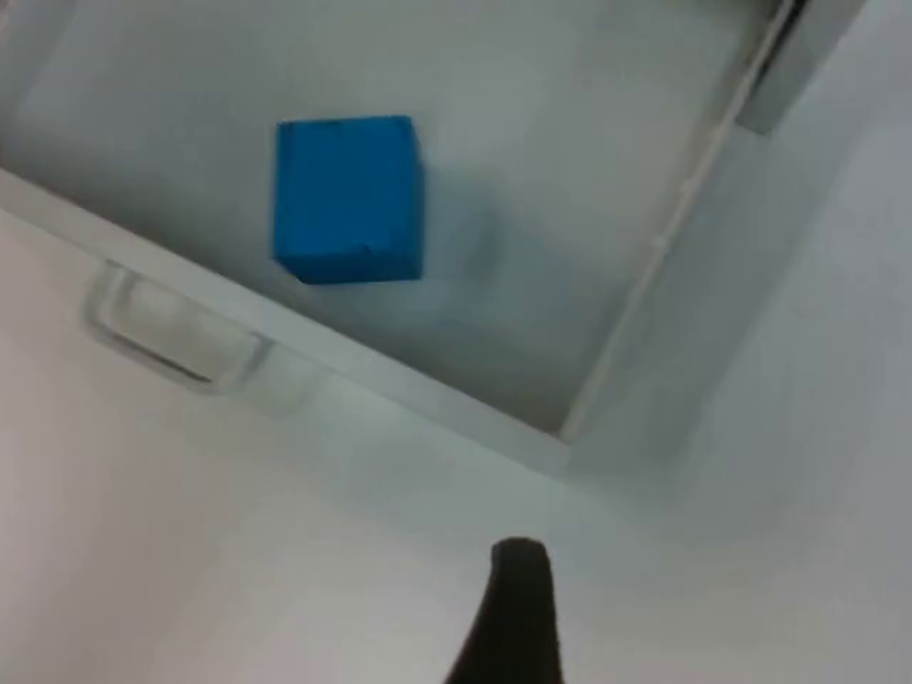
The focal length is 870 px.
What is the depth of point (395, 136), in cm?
32.1
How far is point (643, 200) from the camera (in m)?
0.38
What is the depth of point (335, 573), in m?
0.35
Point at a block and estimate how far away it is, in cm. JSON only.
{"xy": [348, 200], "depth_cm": 31.7}
